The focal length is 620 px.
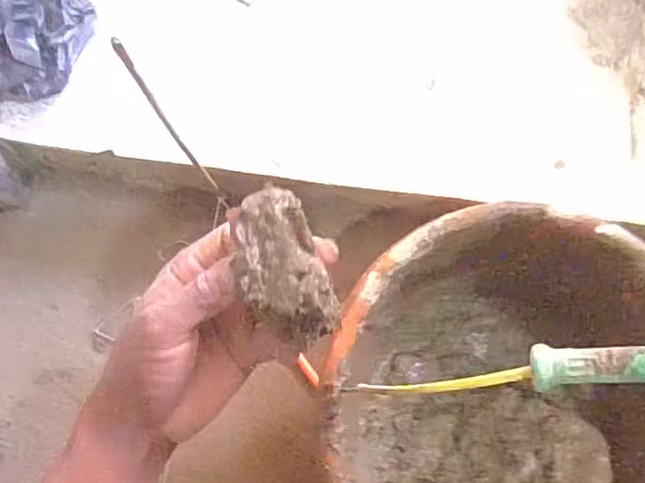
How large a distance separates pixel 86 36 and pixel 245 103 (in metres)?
0.162

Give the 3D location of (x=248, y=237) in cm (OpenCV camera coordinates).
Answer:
(-3.7, 0.0, 29.9)

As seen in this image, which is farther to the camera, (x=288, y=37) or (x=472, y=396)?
(x=288, y=37)

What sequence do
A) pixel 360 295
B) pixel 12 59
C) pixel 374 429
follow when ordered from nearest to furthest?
pixel 360 295 → pixel 374 429 → pixel 12 59

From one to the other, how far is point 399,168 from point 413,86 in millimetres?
76

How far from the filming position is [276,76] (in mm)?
597

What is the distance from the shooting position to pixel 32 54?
553mm

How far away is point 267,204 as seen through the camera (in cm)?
30.3

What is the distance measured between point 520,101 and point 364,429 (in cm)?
32.7

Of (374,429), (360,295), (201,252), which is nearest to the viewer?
(201,252)

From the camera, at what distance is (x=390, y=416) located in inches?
19.93

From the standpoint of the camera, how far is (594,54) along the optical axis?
599mm

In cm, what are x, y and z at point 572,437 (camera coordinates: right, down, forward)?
(18.7, 15.0, 46.0)

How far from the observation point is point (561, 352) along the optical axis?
254 millimetres

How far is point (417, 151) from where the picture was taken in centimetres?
58.1

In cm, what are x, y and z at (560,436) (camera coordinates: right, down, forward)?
(18.2, 15.2, 46.7)

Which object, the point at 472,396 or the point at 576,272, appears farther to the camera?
the point at 472,396

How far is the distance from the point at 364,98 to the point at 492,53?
0.123 meters

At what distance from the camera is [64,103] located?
58.3 cm

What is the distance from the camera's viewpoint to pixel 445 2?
0.612 metres

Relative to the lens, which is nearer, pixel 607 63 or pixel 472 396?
pixel 472 396

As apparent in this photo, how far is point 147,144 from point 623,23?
0.447 metres

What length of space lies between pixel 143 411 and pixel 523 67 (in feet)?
1.515
